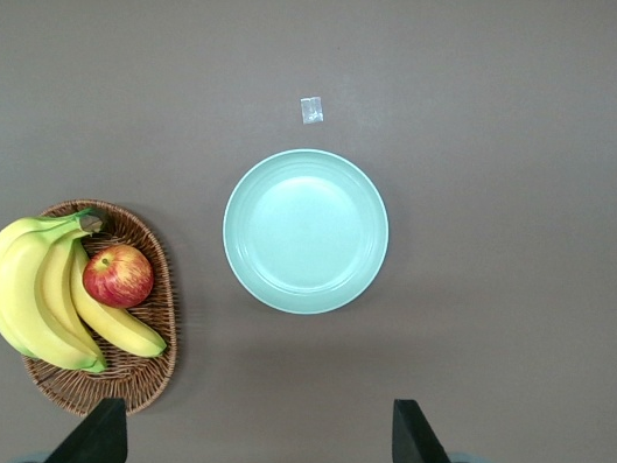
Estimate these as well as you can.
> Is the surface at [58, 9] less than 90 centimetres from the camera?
yes
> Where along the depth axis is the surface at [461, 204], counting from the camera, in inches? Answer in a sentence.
From where the picture was taken, the surface at [461, 204] is about 21.9 inches away.
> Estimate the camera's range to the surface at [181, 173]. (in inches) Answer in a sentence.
Along the camera's viewing axis, the surface at [181, 173] is 22.0 inches out.
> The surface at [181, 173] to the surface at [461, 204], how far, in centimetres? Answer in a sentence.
The segment joining the surface at [181, 173] and the surface at [461, 204] has a length of 34.6 centimetres.
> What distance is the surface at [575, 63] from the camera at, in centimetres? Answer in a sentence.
Seen from the camera, the surface at [575, 63] lies at a depth of 53.8 centimetres.
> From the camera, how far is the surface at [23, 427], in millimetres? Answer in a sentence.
Looking through the camera, the surface at [23, 427] is about 596 millimetres away.
